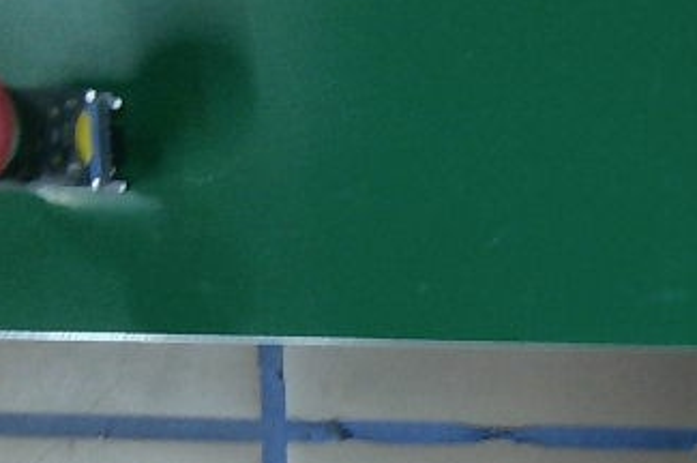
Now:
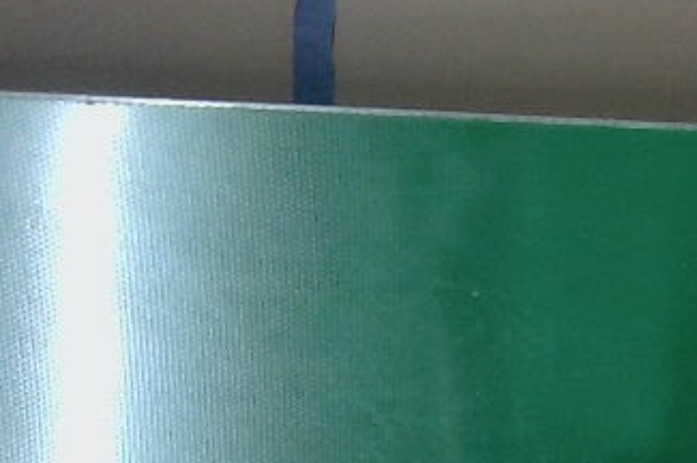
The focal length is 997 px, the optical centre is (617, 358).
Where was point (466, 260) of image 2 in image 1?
out of view
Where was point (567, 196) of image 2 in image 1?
out of view
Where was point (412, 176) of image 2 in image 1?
out of view
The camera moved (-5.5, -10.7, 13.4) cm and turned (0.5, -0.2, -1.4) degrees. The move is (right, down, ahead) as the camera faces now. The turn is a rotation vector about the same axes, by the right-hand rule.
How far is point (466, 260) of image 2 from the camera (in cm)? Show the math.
Match in image 1: out of view, so can't triangulate
Depth: about 18.3 cm
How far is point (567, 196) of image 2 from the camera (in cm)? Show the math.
Match in image 1: out of view, so can't triangulate
Depth: about 18.1 cm
